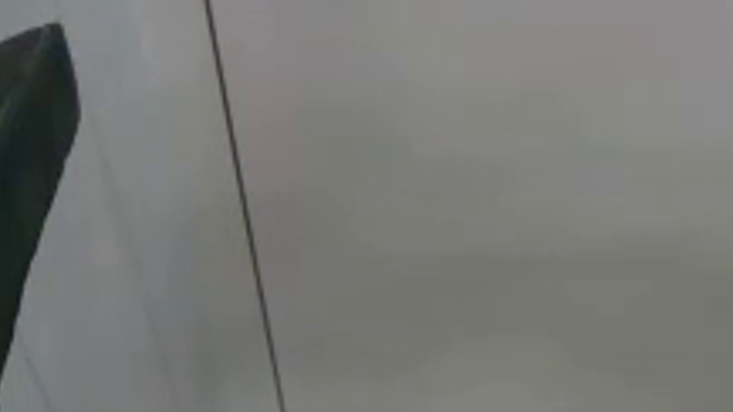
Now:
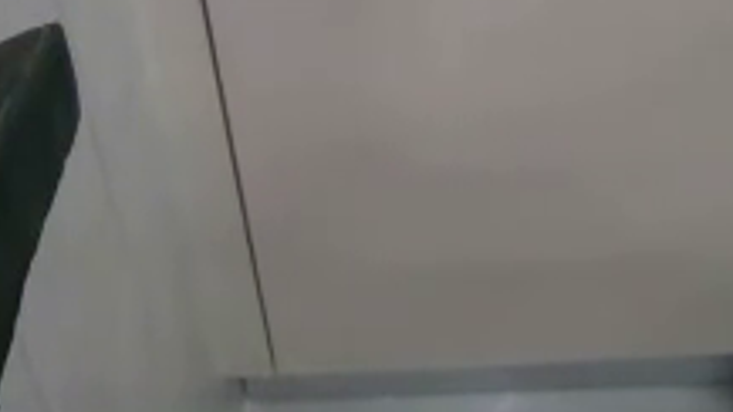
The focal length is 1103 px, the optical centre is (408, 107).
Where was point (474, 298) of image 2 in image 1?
out of view
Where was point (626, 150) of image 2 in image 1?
[604, 309]
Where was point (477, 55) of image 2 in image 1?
[477, 244]
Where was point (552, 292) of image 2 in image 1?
out of view
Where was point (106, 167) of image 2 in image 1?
[175, 367]
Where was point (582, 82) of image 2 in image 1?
[566, 262]
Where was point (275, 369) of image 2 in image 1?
out of view
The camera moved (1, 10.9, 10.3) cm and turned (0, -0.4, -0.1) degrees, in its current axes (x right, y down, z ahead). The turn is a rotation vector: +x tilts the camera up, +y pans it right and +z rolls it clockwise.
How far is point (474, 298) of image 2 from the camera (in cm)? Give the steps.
In image 1: out of view, so can't triangulate
Estimated depth ~ 70.7 cm
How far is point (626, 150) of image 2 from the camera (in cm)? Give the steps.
In image 1: (604, 309)
Lens distortion: small
Corrected for the turn = (604, 309) rotated by (0, 0.4, 0.1) degrees = (612, 310)
Parallax in y = 310 - 150 = 160 px
Pixels from centre = 310 - 107 = 203 px
Depth = (focal length * move down - pixels from centre * move ahead) / parallax = (1103 * 10.9 - 203 * 10.3) / 160 = (12022.7 - 2090.9) / 160 = 9931.8 / 160 = 62.1 cm
